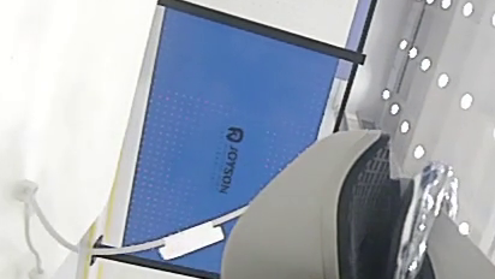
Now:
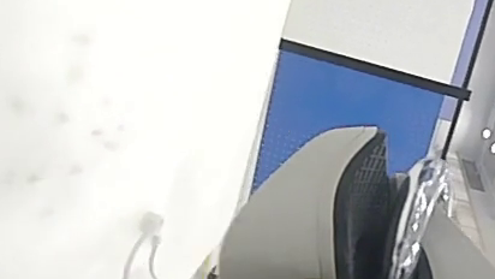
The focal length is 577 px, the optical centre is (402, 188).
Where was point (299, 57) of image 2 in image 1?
[185, 15]
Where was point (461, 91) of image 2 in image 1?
[356, 55]
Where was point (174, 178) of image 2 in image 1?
[48, 151]
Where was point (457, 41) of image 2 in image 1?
[351, 3]
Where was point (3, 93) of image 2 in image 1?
out of view
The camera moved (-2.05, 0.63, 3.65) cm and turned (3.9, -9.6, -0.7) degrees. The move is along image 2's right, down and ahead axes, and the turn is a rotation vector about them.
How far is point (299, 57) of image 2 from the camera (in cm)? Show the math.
In image 1: (185, 15)
Lens distortion: small
Corrected for the turn = (185, 15) rotated by (-3.9, 9.6, 0.7) degrees = (294, 62)
Parallax in x = 294 - 299 = -5 px, too small to triangulate
Estimated depth ≈ 300.1 cm
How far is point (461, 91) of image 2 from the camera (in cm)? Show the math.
In image 1: (356, 55)
Lens distortion: small
Corrected for the turn = (356, 55) rotated by (-3.9, 9.6, 0.7) degrees = (454, 96)
Parallax in x = 454 - 461 = -7 px, too small to triangulate
Estimated depth ≈ 298.0 cm
